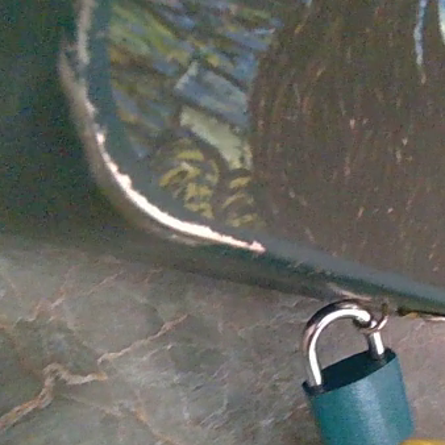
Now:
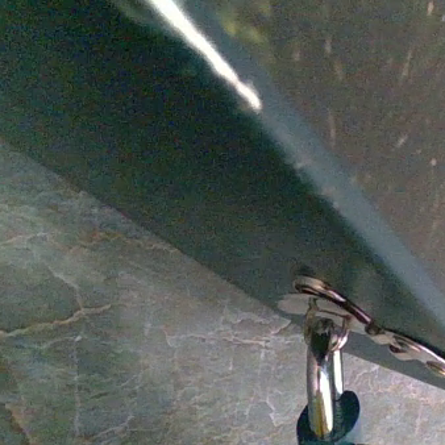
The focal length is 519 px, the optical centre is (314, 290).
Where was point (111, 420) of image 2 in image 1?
[212, 406]
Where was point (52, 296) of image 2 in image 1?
[142, 318]
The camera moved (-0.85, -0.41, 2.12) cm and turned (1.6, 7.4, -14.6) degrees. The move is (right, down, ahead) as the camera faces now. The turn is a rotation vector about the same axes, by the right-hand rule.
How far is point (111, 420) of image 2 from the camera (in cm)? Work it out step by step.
Match in image 1: (212, 406)
Lens distortion: small
Without the rotation = (212, 406) rotated by (-1.6, -7.4, 14.6) degrees = (111, 386)
Shift in y = 386 − 420 = -34 px
Pixels from centre = 386 − 290 = 96 px
Depth = (focal length × move down − pixels from centre × move ahead) / shift = (519 × (-0.41) − 96 × 2.12) / (-34) = (-212.79 − 203.52) / (-34) = -416.31 / (-34) = 12.2 cm
